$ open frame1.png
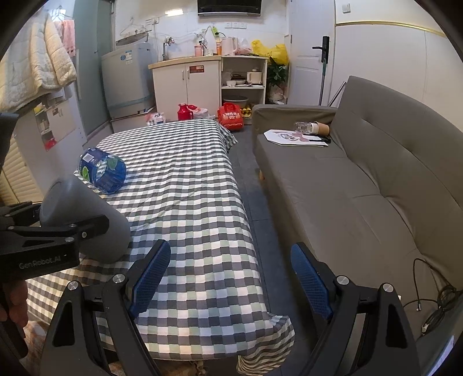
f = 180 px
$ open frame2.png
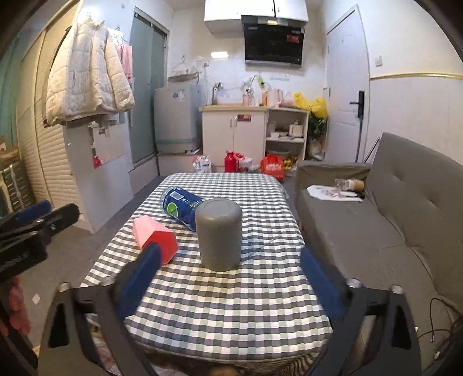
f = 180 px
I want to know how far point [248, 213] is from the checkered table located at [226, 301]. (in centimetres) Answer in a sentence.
The distance is about 23.4 cm.
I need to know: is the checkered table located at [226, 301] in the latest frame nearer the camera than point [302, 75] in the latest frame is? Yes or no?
Yes
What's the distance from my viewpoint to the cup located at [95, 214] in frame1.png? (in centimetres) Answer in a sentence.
I'd say 13.6 cm.
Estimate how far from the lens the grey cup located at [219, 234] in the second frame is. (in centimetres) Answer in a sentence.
It's 23.8 cm away.
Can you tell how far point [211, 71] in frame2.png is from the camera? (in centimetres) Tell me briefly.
Close to 195.3 cm.
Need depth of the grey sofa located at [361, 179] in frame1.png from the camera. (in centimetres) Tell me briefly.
65.9 cm.
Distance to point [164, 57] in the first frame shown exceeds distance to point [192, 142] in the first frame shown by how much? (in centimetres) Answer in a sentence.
It's 114.1 cm deeper.
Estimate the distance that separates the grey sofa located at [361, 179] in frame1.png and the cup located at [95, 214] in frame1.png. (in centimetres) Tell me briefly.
Looks like 90.4 cm.
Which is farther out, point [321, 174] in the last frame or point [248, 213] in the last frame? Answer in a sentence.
I'd go with point [321, 174] in the last frame.
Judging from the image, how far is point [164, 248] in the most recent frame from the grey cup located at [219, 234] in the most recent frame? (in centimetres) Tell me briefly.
About 10.6 cm.
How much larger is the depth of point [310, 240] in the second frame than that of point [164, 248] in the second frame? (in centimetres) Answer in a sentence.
The gap is 51.9 cm.
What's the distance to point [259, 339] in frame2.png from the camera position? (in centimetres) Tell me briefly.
About 16.2 cm from the camera.
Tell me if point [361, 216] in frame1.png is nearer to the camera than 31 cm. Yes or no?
No
